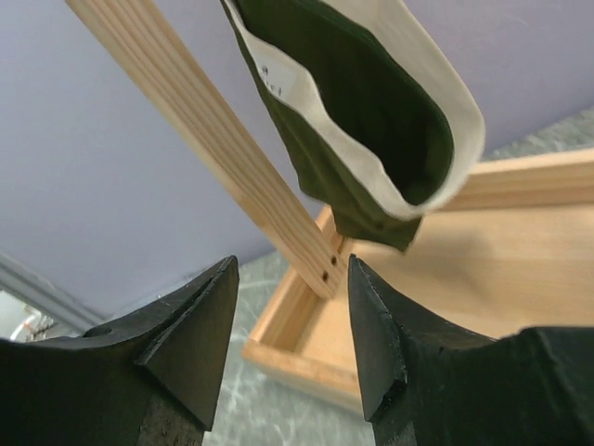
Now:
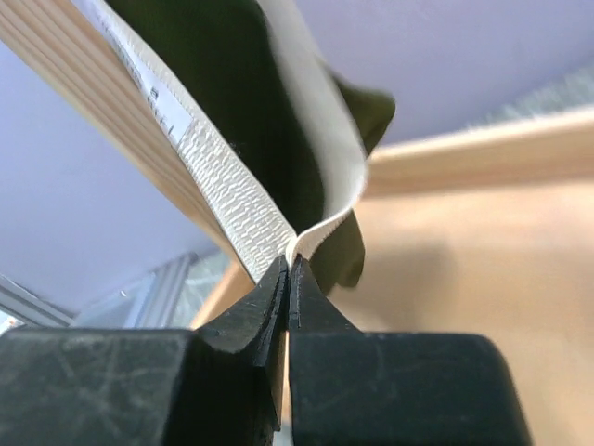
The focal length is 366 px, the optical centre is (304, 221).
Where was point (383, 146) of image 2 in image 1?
hidden
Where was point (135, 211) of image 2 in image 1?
[180, 219]
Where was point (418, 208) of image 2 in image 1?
[458, 225]
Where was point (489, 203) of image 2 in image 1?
[525, 222]
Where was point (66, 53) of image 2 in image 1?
[181, 85]
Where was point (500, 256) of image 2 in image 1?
[539, 268]
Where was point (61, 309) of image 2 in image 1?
[93, 311]
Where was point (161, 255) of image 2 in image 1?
[198, 261]
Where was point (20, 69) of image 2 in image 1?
[95, 87]
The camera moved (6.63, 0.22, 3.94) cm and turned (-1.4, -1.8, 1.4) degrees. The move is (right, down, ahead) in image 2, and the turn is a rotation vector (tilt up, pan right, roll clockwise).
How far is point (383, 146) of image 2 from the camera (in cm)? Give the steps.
In image 1: hidden, so can't triangulate
Depth by eye ~ 41.7 cm
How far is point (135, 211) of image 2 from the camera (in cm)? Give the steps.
In image 1: (180, 219)
Lens distortion: small
Without the rotation = (180, 219) rotated by (1.4, 1.8, -1.4) degrees = (193, 213)
Parallax in x = 193 - 135 = 58 px
Pixels from centre = 193 - 304 = -111 px
Depth = (focal length * move right - pixels from centre * move ahead) / parallax = (366 * 6.63 - (-111) * 3.94) / 58 = (2426.58 - (-437.34)) / 58 = 2863.92 / 58 = 49.4 cm
